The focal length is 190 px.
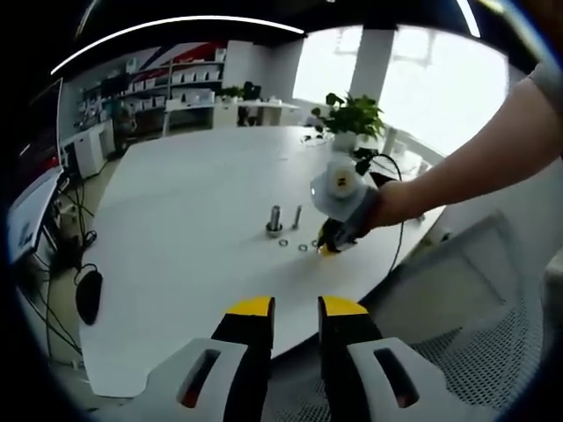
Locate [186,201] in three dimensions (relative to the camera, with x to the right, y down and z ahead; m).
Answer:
(-0.280, -0.035, 0.428)

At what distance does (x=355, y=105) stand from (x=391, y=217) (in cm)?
90.4

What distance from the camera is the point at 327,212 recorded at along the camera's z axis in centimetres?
23.9

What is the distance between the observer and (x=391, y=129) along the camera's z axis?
1.019m

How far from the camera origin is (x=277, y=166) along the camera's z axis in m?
0.669

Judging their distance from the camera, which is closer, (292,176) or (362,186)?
(362,186)

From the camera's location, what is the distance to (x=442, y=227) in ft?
5.737

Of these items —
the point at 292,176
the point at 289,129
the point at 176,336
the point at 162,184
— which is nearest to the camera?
the point at 176,336

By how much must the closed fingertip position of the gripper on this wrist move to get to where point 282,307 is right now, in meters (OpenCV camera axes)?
(-0.015, 0.094, 0.144)

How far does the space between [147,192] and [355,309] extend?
0.589 m

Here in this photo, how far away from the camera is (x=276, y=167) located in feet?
2.174

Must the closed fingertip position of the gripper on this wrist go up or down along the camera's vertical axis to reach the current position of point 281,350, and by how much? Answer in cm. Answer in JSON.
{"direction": "down", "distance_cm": 13.9}

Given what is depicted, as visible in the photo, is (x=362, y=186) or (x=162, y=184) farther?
(x=162, y=184)

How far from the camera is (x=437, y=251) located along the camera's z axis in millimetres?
302

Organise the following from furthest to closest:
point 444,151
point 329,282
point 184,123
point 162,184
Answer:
point 184,123 → point 444,151 → point 162,184 → point 329,282

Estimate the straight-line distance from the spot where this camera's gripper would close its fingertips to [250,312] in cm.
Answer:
4.0

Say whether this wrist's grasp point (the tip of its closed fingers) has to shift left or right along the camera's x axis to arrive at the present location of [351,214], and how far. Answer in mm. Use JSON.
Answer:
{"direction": "right", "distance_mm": 78}

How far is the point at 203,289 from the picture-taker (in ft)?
0.860

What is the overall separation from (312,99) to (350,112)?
3.283 m

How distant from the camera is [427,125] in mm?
1855

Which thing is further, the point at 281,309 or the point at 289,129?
the point at 289,129

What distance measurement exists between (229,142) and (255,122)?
3.503 m

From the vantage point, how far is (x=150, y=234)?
321 millimetres

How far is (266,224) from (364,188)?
0.230 metres

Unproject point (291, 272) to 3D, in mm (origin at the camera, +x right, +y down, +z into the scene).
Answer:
(-4, 103, 326)

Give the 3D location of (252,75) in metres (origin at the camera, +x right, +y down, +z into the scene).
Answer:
(-1.205, -4.051, 4.185)

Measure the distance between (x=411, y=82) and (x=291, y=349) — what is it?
10.104ft
